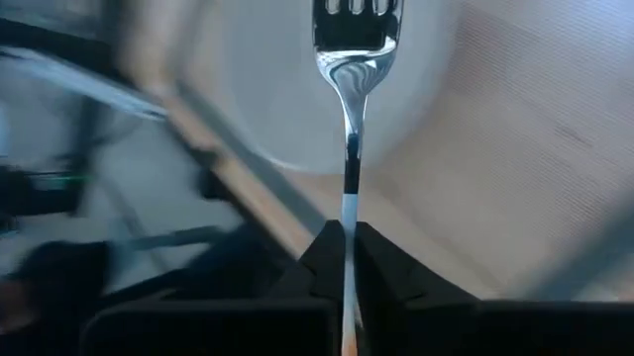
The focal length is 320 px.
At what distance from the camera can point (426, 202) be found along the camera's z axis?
0.734ft

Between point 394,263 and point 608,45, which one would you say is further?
point 608,45

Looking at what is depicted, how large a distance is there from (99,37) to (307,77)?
1.138ft

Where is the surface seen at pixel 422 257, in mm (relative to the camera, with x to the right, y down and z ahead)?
(75, 55, 228)

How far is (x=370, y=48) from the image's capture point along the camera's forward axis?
0.322ft

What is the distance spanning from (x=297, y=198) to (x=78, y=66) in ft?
1.045

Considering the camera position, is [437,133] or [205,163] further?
[205,163]

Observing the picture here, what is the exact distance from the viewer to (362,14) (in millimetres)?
94

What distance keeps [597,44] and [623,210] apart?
88 millimetres

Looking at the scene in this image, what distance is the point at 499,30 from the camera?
18.9 centimetres

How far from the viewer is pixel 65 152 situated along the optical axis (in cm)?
50.8

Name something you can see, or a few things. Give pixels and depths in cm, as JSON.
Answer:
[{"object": "fork", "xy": [353, 118], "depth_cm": 10.5}]

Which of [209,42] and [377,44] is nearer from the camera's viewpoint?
[377,44]

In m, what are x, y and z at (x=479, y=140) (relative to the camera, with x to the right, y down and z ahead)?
(0.102, -0.025, 0.201)

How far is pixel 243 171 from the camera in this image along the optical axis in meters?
0.324

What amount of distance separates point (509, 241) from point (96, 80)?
0.449m

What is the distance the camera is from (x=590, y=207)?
0.568ft

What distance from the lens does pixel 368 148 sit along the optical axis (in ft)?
0.804
